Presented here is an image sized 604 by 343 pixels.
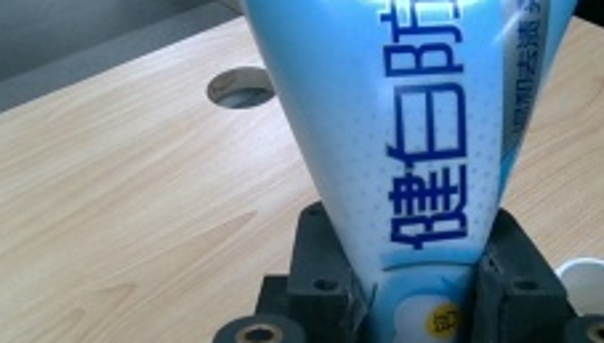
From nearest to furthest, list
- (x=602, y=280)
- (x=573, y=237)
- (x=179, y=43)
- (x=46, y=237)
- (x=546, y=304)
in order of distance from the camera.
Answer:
1. (x=546, y=304)
2. (x=602, y=280)
3. (x=573, y=237)
4. (x=46, y=237)
5. (x=179, y=43)

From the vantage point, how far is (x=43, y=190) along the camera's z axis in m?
0.337

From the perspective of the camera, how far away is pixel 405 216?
0.081 metres

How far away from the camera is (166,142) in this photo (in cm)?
36.5

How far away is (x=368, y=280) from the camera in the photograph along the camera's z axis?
0.279 ft

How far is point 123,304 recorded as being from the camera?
273mm

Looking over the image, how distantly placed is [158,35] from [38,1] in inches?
18.88

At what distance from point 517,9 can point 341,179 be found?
0.107ft

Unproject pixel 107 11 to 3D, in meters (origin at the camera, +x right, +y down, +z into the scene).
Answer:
(-0.583, -0.479, 1.824)

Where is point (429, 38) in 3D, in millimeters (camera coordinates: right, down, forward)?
(17, -17, 75)

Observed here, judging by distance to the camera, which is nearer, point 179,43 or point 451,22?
point 451,22

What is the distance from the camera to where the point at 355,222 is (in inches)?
3.24

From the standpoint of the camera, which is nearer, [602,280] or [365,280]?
[365,280]

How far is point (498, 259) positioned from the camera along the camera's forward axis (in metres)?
0.082

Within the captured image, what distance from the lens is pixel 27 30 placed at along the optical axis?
1.757 meters

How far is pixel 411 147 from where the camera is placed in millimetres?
78

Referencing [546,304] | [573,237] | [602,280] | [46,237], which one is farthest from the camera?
[46,237]

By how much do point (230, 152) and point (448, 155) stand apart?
281 mm

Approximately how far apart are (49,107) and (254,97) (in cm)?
13.5

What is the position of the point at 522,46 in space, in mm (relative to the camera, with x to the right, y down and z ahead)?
(30, -17, 77)

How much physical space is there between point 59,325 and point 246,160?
135mm

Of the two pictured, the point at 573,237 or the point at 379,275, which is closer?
the point at 379,275

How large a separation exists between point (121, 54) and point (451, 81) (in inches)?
65.81
